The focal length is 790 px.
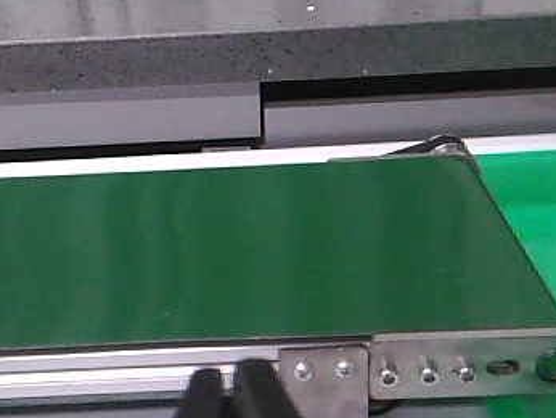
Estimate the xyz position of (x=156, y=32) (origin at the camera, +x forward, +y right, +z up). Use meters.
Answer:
(0.570, -0.088, 0.128)

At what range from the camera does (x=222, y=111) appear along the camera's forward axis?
1.993 feet

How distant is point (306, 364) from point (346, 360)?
15 mm

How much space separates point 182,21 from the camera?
1.948ft

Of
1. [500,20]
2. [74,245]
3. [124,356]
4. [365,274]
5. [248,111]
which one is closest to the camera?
[124,356]

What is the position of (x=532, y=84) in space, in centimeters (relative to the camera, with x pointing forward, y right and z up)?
(61.9, 19.3, 9.5)

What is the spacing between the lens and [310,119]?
0.62 metres

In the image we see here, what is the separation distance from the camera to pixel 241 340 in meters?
0.30

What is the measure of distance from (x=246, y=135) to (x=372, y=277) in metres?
0.31

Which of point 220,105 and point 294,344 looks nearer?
point 294,344

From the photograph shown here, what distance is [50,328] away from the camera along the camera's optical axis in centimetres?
30.5

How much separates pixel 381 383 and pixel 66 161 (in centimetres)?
39.3

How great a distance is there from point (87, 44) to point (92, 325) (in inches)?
12.15

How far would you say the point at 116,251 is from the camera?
0.35 meters

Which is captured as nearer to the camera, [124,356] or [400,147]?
[124,356]

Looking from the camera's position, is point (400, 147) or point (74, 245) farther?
point (400, 147)

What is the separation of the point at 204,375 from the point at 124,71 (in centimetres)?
49.3

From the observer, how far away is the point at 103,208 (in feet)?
1.28

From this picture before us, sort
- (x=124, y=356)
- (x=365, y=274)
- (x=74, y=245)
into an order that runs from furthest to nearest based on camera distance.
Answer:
(x=74, y=245) > (x=365, y=274) > (x=124, y=356)

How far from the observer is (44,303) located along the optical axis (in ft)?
1.05

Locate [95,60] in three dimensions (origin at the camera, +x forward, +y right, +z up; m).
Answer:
(0.567, -0.132, 0.108)

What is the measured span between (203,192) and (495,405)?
6.75 inches

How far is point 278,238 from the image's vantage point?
0.36 metres
